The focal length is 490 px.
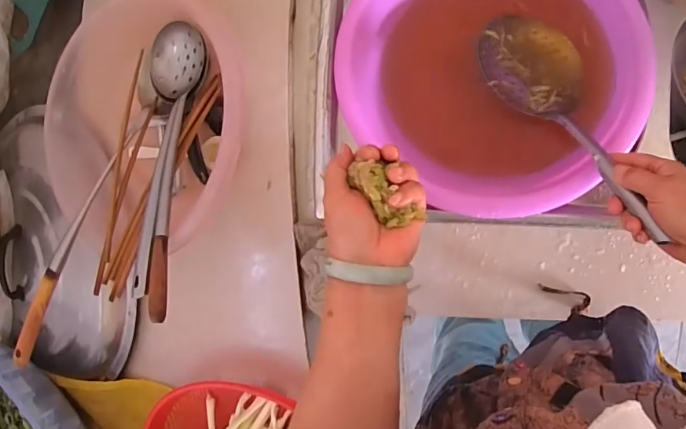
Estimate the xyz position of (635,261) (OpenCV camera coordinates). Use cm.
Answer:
(32.2, 5.0, 46.3)

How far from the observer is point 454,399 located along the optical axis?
369 mm

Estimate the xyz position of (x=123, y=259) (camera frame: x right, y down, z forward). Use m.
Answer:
(-0.243, 0.042, 0.486)

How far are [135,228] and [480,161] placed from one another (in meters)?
0.424

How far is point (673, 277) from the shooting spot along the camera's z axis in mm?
450

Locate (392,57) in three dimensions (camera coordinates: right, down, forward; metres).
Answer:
(0.051, -0.189, 0.559)

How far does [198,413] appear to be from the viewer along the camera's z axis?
0.607m

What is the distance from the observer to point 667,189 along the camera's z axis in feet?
1.105

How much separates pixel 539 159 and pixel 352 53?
285 millimetres

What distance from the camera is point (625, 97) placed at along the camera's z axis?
1.513 ft

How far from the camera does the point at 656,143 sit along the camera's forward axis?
0.445 metres

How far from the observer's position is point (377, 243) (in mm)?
398

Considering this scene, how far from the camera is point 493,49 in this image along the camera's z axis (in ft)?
1.735

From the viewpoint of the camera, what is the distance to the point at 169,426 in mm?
619

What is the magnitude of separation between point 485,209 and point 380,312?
0.184 m
